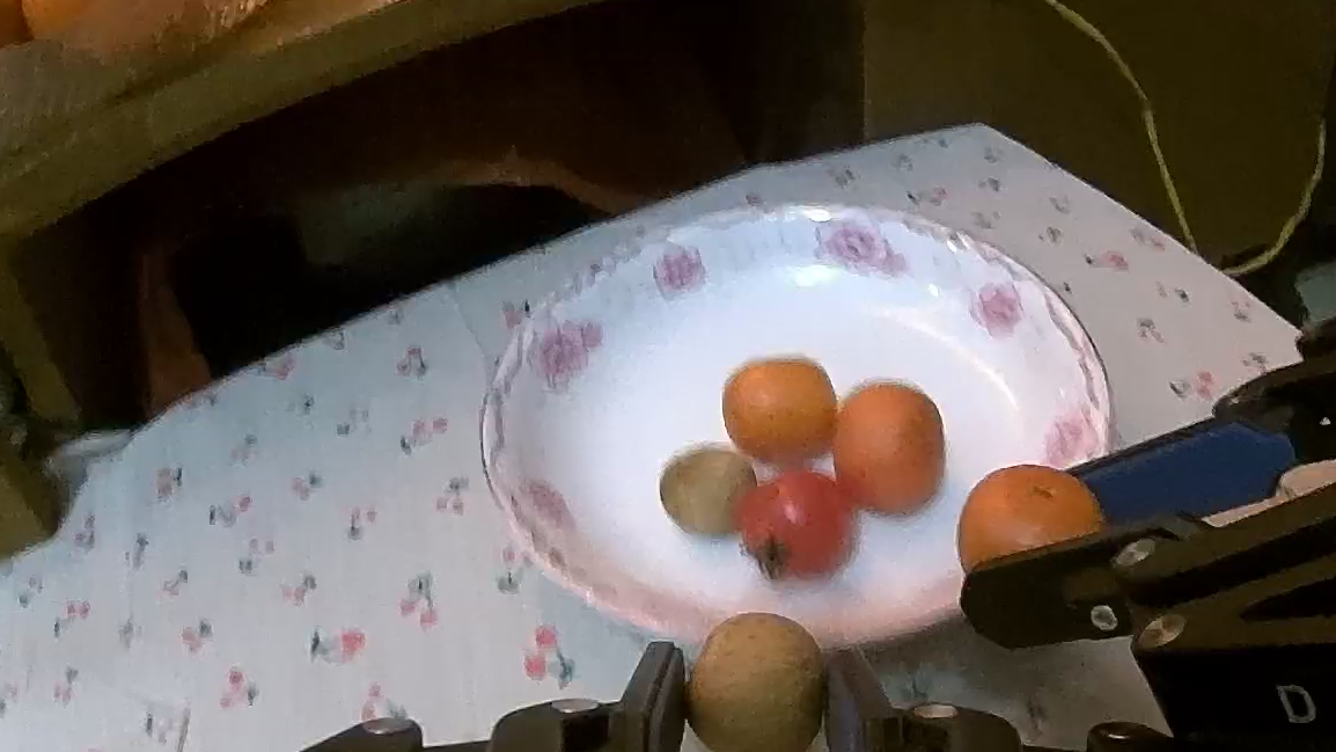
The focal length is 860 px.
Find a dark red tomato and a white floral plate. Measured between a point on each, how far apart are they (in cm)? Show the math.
Dark red tomato: pixel (795, 521), depth ≈ 19.1 cm
White floral plate: pixel (616, 370), depth ≈ 25.1 cm
Gap in the image plane ≈ 6.4 cm
Depth gap = 25.1 - 19.1 = 6.0 cm
Straight-line distance = sqrt(gap in the image plane^2 + depth gap^2) = sqrt(6.4^2 + 6.0^2) = 8.8 cm
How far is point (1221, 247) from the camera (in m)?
0.49
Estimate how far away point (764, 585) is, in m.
0.20
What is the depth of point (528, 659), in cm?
19.9
